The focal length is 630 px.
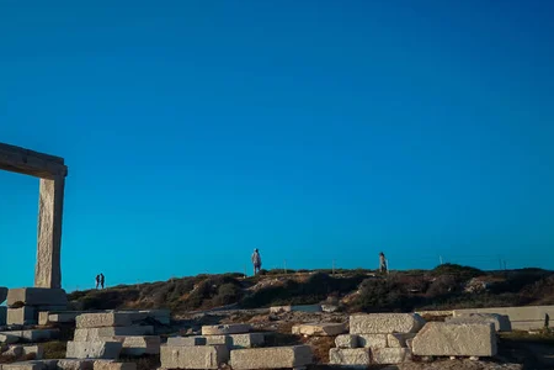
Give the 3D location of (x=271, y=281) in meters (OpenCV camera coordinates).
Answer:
(-0.30, 5.22, 34.27)

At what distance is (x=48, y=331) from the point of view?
18.6m

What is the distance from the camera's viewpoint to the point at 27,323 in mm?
21072

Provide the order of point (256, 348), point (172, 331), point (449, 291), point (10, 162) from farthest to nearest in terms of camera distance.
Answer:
point (449, 291) > point (10, 162) > point (172, 331) > point (256, 348)

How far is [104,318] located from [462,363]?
387 inches

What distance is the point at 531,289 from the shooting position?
90.2 ft

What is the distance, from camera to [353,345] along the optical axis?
1333cm

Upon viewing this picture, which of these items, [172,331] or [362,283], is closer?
[172,331]

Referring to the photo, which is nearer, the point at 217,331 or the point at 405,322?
the point at 405,322

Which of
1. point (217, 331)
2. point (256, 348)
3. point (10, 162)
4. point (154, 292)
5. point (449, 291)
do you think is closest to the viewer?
point (256, 348)

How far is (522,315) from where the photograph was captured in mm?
18141

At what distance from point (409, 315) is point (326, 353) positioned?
1961 mm

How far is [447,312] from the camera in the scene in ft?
59.9

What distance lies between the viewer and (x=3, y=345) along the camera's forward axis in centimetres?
1624

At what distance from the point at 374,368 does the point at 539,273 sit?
21748 mm

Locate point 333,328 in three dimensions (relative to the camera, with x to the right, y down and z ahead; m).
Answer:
(1.32, 3.40, 15.07)

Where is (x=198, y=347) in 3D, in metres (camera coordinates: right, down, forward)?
(-1.67, 3.46, 13.56)

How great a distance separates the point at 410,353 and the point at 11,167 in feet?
56.7

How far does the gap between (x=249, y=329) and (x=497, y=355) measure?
21.6ft

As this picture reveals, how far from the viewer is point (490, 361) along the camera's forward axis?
459 inches

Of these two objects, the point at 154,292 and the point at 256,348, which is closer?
the point at 256,348

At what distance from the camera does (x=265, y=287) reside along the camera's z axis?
32.7 metres

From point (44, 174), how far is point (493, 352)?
18757 millimetres
